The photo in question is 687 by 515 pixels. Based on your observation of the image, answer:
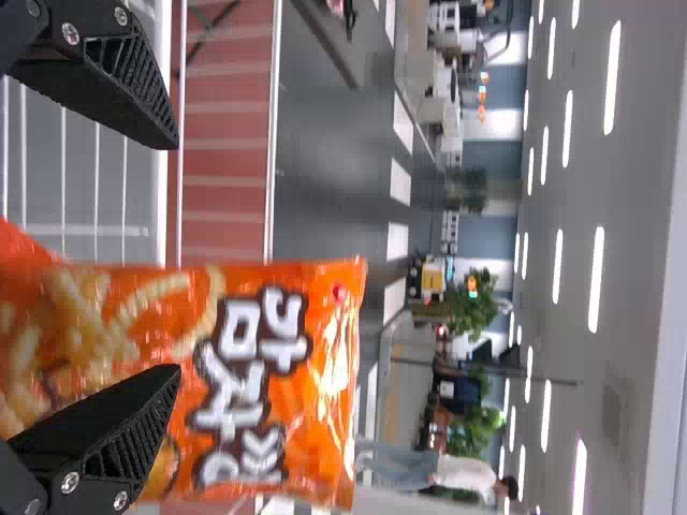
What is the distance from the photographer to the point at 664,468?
0.241 metres

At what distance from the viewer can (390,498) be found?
0.297m

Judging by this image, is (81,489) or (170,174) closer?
(81,489)

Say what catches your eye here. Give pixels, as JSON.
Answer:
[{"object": "orange bag", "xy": [247, 366]}]

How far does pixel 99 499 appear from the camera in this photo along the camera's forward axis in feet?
0.313

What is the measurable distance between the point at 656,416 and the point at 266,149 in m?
0.297

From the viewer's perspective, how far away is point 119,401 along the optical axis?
0.116 meters

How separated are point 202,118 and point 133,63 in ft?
0.679

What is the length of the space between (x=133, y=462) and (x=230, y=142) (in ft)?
0.807

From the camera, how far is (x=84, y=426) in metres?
0.103

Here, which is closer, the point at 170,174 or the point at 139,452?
the point at 139,452

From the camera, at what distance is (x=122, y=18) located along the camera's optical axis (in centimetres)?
10.9

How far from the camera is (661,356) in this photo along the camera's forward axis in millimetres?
237

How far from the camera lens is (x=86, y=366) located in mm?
168

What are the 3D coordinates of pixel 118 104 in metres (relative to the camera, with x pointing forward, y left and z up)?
(0.124, 0.068, 0.044)

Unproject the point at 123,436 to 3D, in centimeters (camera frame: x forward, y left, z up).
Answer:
(10.6, 5.7, -4.6)

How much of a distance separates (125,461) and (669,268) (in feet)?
0.888
